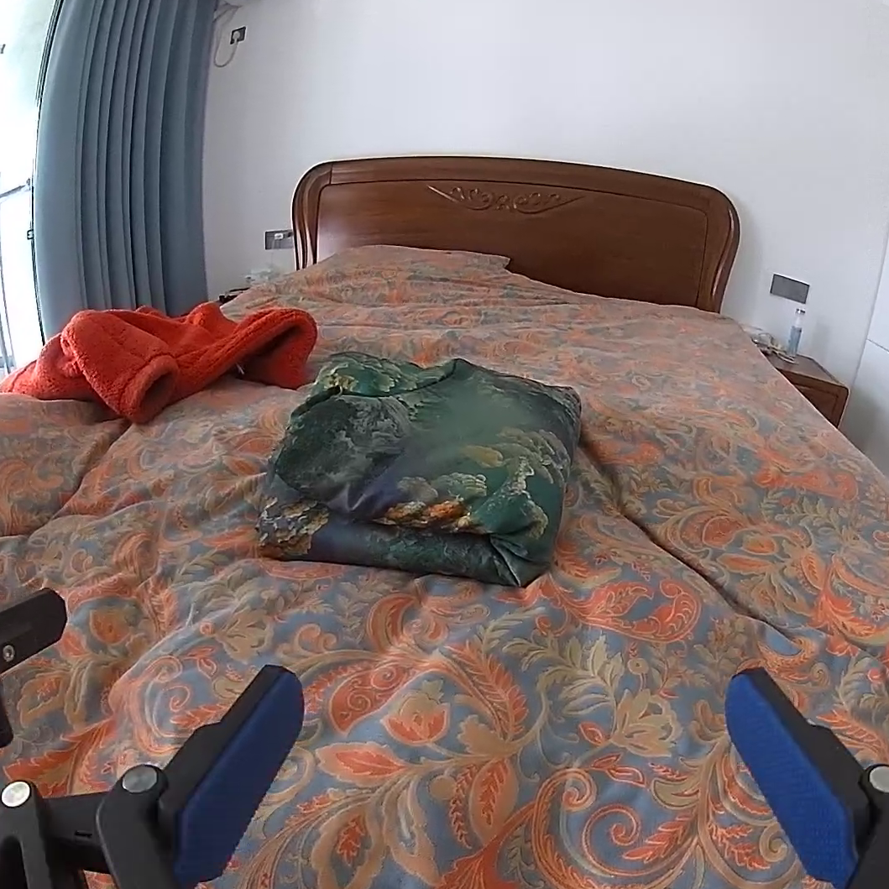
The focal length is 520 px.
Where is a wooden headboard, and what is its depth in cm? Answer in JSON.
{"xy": [515, 222], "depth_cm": 177.1}
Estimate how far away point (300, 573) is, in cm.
39.1
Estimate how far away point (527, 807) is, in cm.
24.4
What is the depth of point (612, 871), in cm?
21.4
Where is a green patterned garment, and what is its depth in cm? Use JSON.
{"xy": [431, 473], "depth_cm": 39.4}
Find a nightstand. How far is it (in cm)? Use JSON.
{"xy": [808, 381], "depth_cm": 173.5}
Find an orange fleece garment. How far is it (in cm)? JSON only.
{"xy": [179, 356], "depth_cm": 69.8}
